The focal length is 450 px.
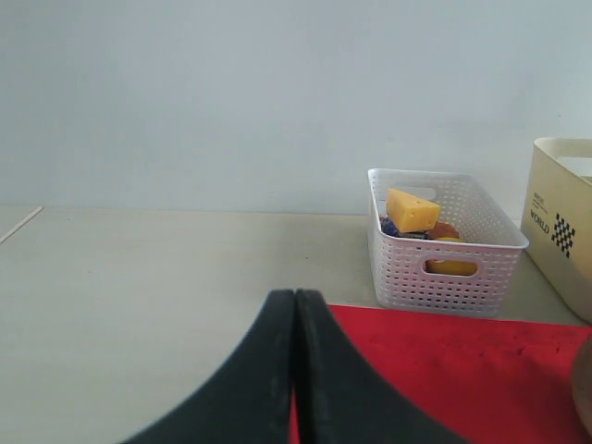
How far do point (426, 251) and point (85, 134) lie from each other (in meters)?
0.488

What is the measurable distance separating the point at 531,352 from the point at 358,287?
177mm

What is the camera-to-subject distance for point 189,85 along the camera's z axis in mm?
610

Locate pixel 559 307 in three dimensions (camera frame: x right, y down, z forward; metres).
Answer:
(0.282, 0.113, 0.489)

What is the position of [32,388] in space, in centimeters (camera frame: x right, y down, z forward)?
(-21.0, 15.1, 36.9)

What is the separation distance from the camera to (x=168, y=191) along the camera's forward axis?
680mm

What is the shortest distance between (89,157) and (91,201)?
7.0cm

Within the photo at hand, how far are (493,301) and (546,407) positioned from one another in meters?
0.116

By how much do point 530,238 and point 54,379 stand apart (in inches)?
21.08

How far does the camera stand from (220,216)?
67.8cm

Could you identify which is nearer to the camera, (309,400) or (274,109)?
(309,400)

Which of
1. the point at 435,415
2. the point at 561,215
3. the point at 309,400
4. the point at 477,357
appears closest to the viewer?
the point at 309,400

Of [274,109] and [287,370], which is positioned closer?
[287,370]

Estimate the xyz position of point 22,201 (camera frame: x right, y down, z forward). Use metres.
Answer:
(-0.408, 0.000, 0.691)

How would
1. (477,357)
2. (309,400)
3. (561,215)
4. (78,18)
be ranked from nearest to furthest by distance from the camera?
(309,400) → (477,357) → (561,215) → (78,18)

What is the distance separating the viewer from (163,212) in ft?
2.252

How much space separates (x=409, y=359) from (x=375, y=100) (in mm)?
349

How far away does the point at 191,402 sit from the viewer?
6.7cm

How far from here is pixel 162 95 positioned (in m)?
0.617

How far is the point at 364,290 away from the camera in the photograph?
1.660 feet

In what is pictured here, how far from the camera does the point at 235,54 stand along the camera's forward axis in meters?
0.592

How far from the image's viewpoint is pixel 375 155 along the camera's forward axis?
652 mm
